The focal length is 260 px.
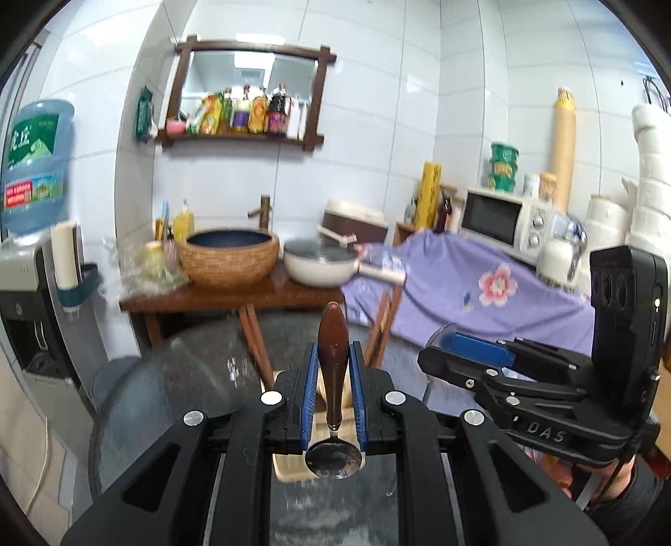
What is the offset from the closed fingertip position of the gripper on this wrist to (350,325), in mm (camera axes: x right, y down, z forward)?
(44, 87, 588)

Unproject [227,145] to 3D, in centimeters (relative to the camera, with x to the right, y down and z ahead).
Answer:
(-48.1, -61.0, 96.5)

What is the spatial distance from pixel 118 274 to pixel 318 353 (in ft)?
2.90

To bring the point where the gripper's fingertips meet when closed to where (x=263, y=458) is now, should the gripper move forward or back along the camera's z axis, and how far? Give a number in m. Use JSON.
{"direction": "back", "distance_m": 0.077}

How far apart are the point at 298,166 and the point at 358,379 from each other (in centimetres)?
119.7

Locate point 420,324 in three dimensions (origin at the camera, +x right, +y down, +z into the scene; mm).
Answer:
(303, 150, 866)

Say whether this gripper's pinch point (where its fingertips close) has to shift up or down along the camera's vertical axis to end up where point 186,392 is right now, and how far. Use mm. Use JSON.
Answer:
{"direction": "down", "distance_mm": 174}

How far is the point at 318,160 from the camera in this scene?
1.14 metres

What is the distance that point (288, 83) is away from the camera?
93.9cm

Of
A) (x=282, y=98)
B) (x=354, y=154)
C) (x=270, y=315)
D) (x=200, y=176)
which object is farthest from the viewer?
(x=354, y=154)

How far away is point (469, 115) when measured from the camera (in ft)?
3.35

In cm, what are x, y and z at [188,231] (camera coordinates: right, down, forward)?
(-64.4, -22.2, 98.3)

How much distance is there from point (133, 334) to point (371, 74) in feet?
5.35

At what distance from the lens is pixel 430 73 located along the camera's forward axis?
1104 mm

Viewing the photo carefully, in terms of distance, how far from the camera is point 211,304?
743mm

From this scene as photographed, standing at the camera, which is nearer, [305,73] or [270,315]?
[270,315]

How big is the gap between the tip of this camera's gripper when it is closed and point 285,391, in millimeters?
50

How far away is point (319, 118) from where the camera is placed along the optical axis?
1.06 meters

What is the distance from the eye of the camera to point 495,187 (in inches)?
37.02

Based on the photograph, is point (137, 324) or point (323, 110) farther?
point (323, 110)

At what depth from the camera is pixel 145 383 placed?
381mm

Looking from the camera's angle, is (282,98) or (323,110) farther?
(323,110)

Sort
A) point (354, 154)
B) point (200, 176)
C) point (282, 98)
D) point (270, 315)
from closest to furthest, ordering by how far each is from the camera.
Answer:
point (270, 315), point (282, 98), point (200, 176), point (354, 154)

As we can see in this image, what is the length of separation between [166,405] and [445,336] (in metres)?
0.46

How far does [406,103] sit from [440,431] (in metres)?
1.56

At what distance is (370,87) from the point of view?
3.476ft

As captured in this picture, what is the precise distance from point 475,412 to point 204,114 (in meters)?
1.19
